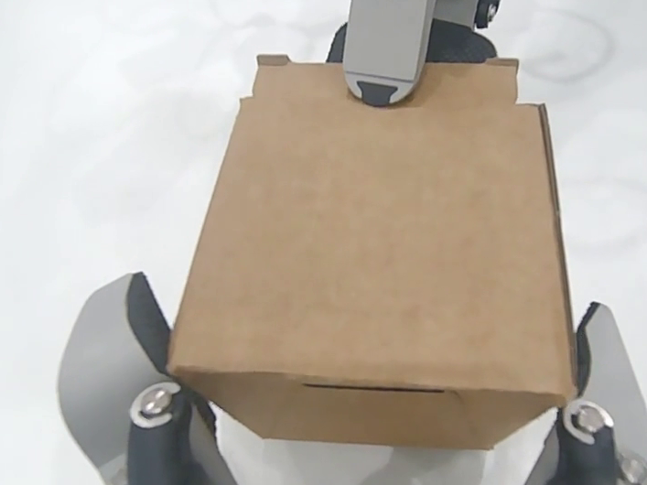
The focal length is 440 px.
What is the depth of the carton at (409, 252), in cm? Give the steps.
True size ≈ 8.0 cm
Edge pixels: (197, 248), (564, 256)
Apparent size = √((564 − 197)² + (256 − 248)²) = 367 px
Distance from the camera = focal length × true size / apparent size = 440 × 8.0 / 367 = 9.6 cm
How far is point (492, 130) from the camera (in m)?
0.112
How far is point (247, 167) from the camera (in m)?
0.107
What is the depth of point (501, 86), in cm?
12.0
